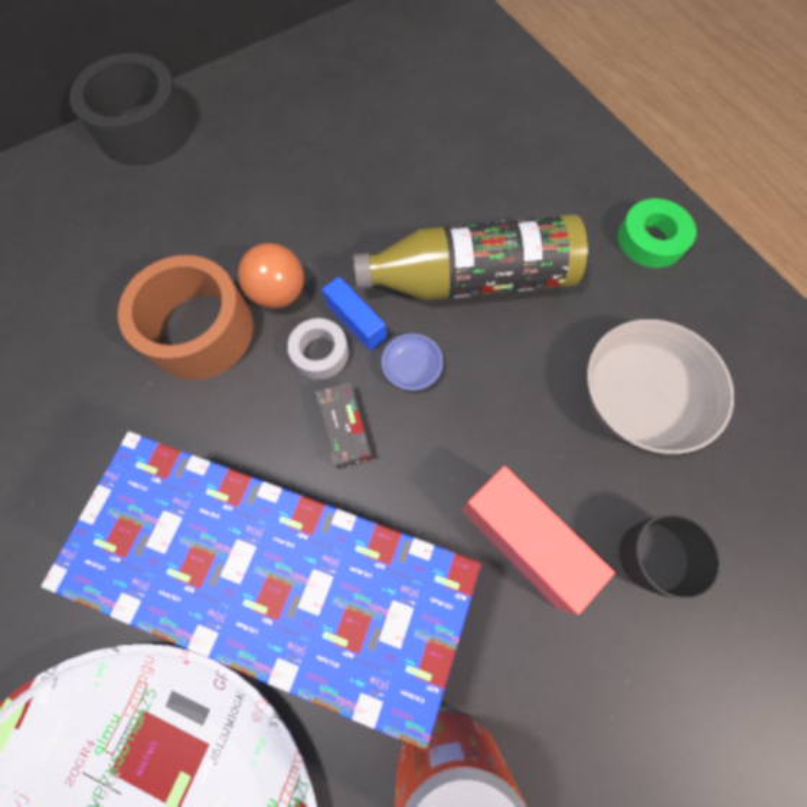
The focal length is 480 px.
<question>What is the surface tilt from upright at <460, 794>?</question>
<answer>~90°</answer>
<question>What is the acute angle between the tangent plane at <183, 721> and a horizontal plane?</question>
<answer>~0°</answer>
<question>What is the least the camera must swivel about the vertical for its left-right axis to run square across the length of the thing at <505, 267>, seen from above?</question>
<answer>~85°</answer>
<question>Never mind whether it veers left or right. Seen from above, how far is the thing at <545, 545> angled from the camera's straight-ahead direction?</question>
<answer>~42°</answer>
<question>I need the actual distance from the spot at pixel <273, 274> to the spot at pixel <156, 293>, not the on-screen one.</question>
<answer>~11.2 cm</answer>
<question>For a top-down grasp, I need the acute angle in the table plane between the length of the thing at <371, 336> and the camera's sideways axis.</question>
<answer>~49°</answer>
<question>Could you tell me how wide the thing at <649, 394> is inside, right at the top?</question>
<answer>~11.4 cm</answer>
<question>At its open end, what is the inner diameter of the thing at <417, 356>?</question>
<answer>~4.9 cm</answer>
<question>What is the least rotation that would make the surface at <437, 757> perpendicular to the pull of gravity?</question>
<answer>~90°</answer>
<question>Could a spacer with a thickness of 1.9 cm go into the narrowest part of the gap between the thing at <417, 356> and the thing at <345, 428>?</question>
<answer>yes</answer>
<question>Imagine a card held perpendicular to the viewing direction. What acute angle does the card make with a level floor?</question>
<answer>~19°</answer>
